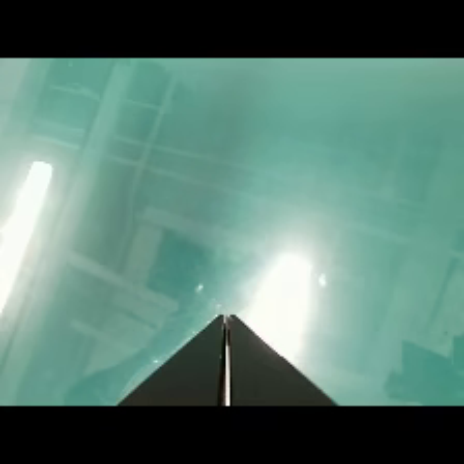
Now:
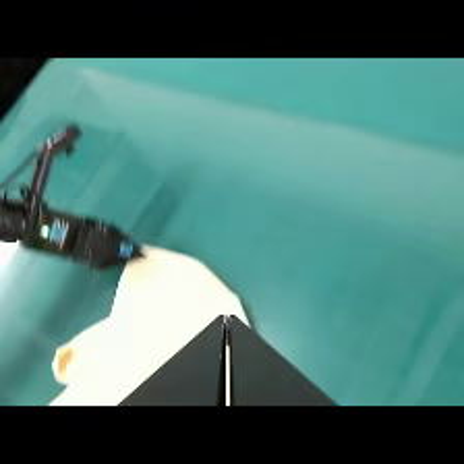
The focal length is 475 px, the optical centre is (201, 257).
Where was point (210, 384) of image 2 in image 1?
on the gripper
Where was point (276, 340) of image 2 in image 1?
[270, 206]
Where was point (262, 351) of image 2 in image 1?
on the gripper
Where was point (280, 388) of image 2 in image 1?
on the gripper
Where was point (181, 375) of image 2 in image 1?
on the gripper
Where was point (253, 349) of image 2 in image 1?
on the gripper
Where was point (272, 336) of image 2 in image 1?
[264, 202]
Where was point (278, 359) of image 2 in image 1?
on the gripper
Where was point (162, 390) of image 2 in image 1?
on the gripper
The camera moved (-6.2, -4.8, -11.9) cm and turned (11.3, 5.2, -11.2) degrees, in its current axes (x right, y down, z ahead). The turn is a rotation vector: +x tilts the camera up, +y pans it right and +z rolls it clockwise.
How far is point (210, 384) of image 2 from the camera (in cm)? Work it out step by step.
Match in image 1: it moves with the camera, so can't triangulate
Depth ≈ 11.4 cm
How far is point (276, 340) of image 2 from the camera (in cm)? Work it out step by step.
Match in image 1: (270, 206)
Lens distortion: small
With the camera's turn undone = (270, 206) rotated by (-11.3, -5.2, 11.2) degrees = (226, 310)
Shift in x = 226 − 276 = -50 px
Pixels from centre = 226 − 201 = 25 px
Depth = (focal length × move right − pixels from centre × move ahead) ÷ shift = (475 × (-6.2) − 25 × (-11.9)) ÷ (-50) = (-2945 − (-297.5)) ÷ (-50) = -2647.5 ÷ (-50) = 53.0 cm
